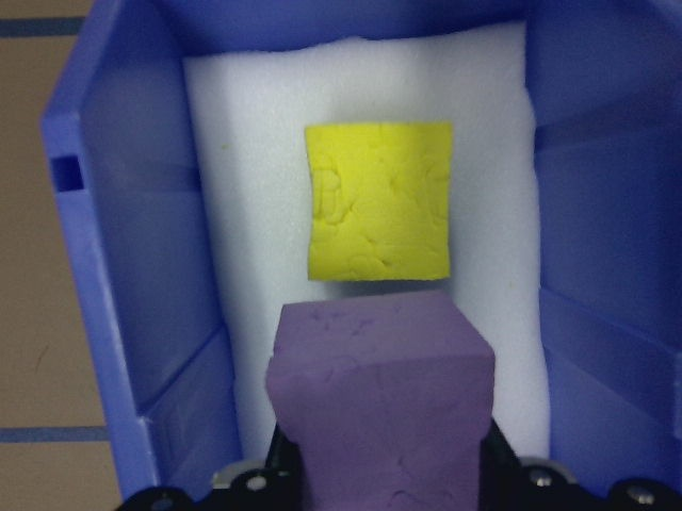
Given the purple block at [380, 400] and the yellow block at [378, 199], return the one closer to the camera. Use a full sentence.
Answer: When the purple block at [380, 400] and the yellow block at [378, 199] are compared by distance to the camera, the closer is the purple block.
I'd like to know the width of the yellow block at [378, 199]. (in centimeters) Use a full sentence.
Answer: The width across the yellow block at [378, 199] works out to 5.5 centimeters.
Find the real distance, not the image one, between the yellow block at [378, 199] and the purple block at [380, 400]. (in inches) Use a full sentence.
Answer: Taking depth into account, the yellow block at [378, 199] and the purple block at [380, 400] are 3.8 inches apart.
